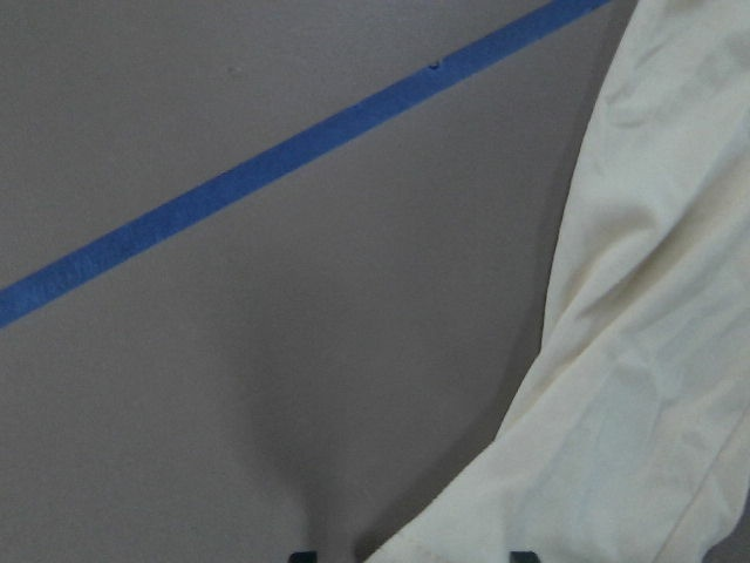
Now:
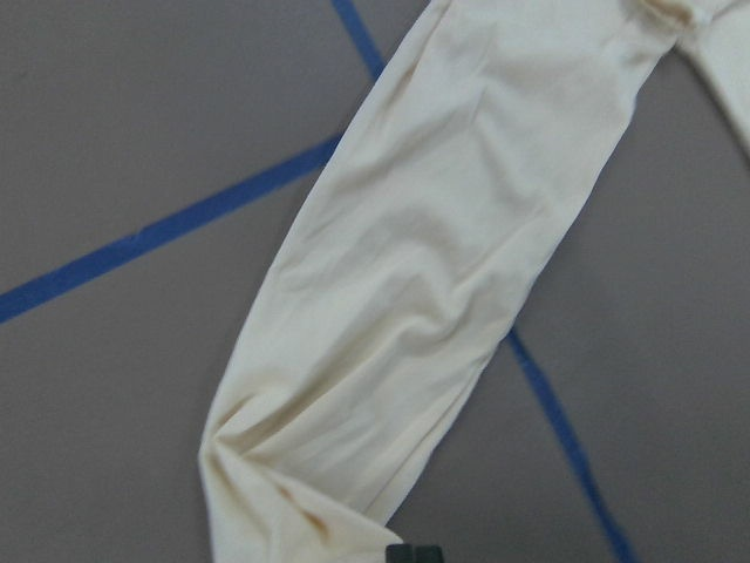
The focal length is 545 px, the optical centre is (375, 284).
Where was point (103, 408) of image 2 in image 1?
[423, 263]
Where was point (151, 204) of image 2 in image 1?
[456, 28]
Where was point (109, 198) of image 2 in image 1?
[410, 21]
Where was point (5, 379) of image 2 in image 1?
[316, 225]
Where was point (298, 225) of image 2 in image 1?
[626, 49]
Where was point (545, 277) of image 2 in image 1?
out of view
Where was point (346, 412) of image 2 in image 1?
[708, 275]
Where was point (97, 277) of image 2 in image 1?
[405, 111]
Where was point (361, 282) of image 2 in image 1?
[708, 117]
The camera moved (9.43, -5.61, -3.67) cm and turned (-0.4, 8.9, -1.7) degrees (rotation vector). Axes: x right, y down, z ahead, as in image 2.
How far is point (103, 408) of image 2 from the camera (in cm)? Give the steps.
Same point in image 1: (423, 263)
Lens distortion: small
Without the rotation = (423, 263) rotated by (0.4, -8.9, 1.7) degrees = (339, 259)
Parallax in x = 339 - 103 = 236 px
Pixels from centre = 339 - 375 = -36 px
Depth = (focal length * move right - pixels from centre * move ahead) / parallax = (545 * 9.43 - (-36) * (-3.67)) / 236 = (5139.35 - 132.12) / 236 = 5007.23 / 236 = 21.2 cm
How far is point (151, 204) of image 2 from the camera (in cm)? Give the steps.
Same point in image 1: (456, 28)
Lens distortion: small
Without the rotation = (456, 28) rotated by (0.4, -8.9, 1.7) degrees = (378, 28)
Parallax in x = 378 - 151 = 227 px
Pixels from centre = 378 - 375 = 3 px
Depth = (focal length * move right - pixels from centre * move ahead) / parallax = (545 * 9.43 - 3 * (-3.67)) / 227 = (5139.35 - (-11.01)) / 227 = 5150.36 / 227 = 22.7 cm
